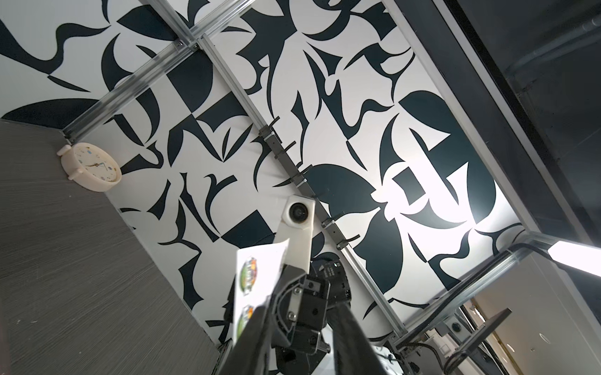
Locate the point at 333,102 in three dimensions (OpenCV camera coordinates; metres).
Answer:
(0.096, -0.231, 0.684)

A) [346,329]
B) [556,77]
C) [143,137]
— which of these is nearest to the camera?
[346,329]

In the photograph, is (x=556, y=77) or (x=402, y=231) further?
(x=556, y=77)

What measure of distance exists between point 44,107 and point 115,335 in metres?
0.539

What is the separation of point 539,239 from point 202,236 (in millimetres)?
942

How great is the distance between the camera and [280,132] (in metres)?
0.692

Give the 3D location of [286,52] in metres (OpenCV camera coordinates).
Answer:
(-0.042, -0.366, 0.678)

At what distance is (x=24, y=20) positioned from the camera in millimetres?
410

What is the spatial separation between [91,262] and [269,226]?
16.24 inches

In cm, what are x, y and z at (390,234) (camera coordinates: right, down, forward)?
(26.8, 13.1, 70.5)

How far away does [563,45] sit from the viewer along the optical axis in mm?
1507

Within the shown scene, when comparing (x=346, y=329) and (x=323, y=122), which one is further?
(x=323, y=122)

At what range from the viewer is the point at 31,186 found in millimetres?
467

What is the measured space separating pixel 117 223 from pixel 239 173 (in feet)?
1.097

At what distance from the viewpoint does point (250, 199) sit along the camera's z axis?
0.709 metres

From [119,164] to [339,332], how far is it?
2.749 feet

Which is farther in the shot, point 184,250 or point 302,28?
point 184,250

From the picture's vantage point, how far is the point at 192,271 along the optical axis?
0.720 metres

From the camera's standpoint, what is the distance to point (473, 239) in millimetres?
702

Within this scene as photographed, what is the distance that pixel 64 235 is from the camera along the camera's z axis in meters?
0.469

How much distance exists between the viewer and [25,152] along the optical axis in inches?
19.57

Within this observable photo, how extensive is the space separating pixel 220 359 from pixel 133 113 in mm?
706

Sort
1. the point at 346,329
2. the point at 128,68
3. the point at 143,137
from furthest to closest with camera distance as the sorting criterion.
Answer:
the point at 143,137, the point at 128,68, the point at 346,329
